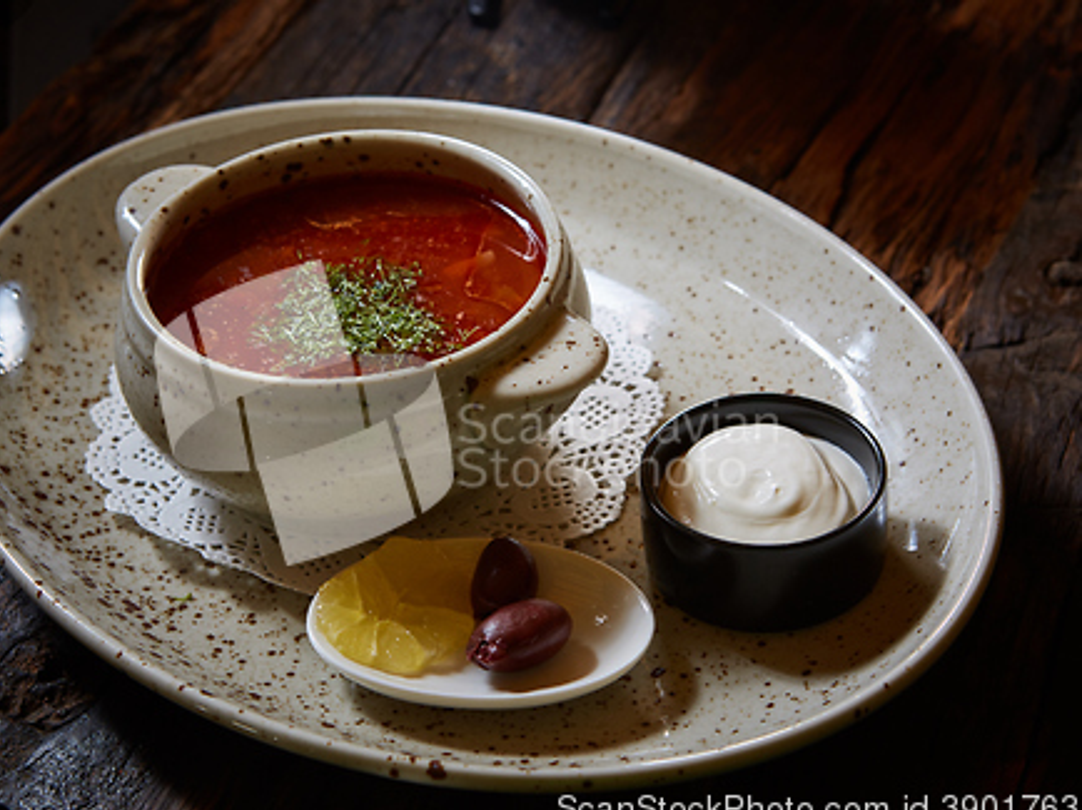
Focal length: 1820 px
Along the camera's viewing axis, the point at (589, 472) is 54 cm out.
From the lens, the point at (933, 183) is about 66 cm away.
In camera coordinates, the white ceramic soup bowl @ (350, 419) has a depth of 47 cm.
